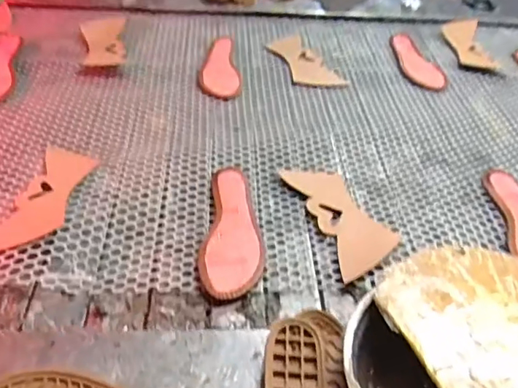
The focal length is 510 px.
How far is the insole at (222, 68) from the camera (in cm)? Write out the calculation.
Edge pixels: (223, 36), (223, 99)
Real size ≈ 12.2 cm
Size in pixels = 99 − 36 = 63 px
Distance = focal length × real size / size in pixels = 510 × 12.2 / 63 = 98.8 cm
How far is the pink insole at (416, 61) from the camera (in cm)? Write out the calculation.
Edge pixels: (391, 36), (442, 89)
Real size ≈ 15.4 cm
Size in pixels = √((442 − 391)² + (89 − 36)²) = 74 px
Distance = focal length × real size / size in pixels = 510 × 15.4 / 74 = 106.1 cm
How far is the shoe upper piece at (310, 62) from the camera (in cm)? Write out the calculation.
Edge pixels: (265, 46), (348, 83)
Real size ≈ 18.4 cm
Size in pixels = √((348 − 265)² + (83 − 46)²) = 91 px
Distance = focal length × real size / size in pixels = 510 × 18.4 / 91 = 103.1 cm
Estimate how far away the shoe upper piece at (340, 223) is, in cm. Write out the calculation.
Edge pixels: (283, 169), (351, 282)
Real size ≈ 17.9 cm
Size in pixels = √((351 − 283)² + (282 − 169)²) = 132 px
Distance = focal length × real size / size in pixels = 510 × 17.9 / 132 = 69.2 cm
